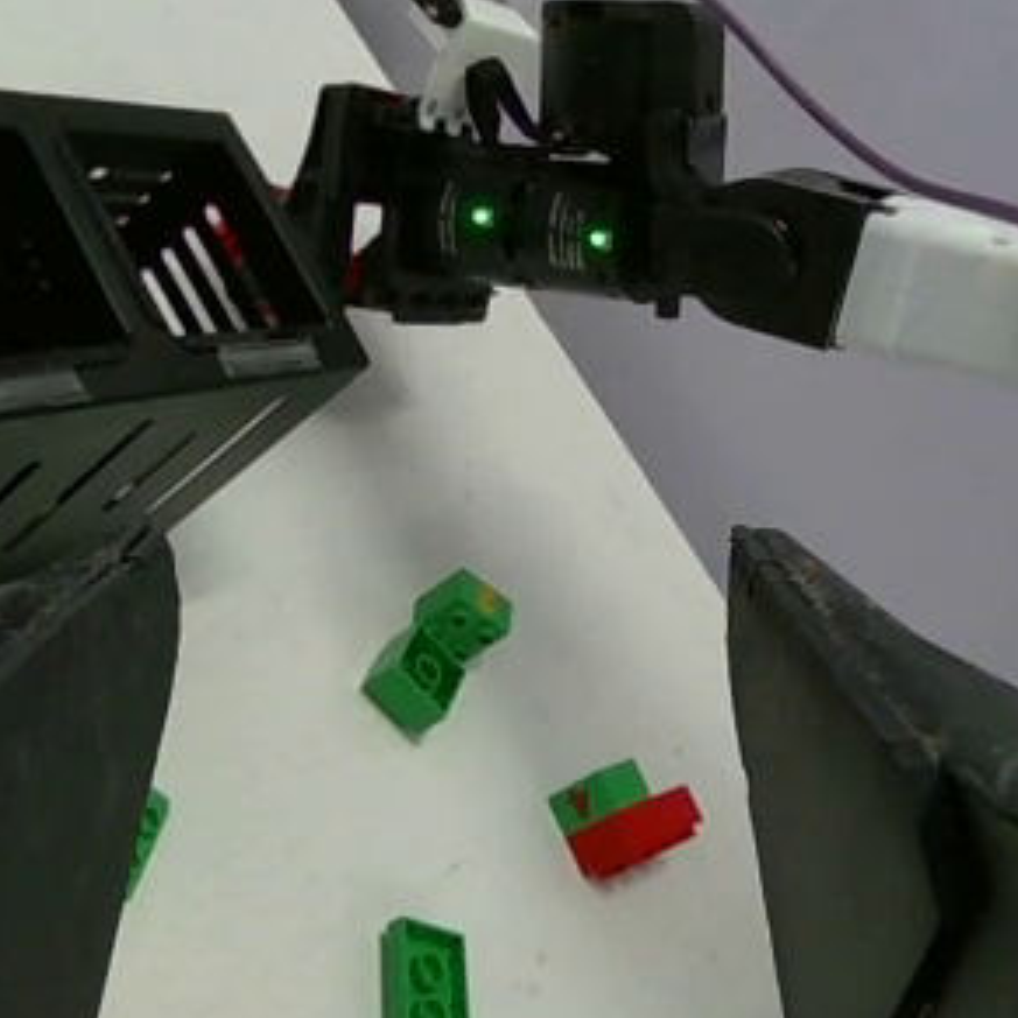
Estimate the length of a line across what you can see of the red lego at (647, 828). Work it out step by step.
Real size ≈ 6.3 cm
Endpoints: (578, 864), (697, 804)
Apparent size = √((697 - 578)² + (864 - 804)²) = 133 px
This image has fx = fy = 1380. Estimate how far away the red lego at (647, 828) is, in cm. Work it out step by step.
Depth = focal length · real size / apparent size = 1380 · 6.3 / 133 = 65.4 cm
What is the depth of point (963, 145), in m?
0.808
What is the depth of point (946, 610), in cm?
84.7
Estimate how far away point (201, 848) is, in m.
0.467
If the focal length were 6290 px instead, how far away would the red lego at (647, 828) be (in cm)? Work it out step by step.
Depth = focal length · real size / apparent size = 6290 · 6.3 / 133 = 297.9 cm
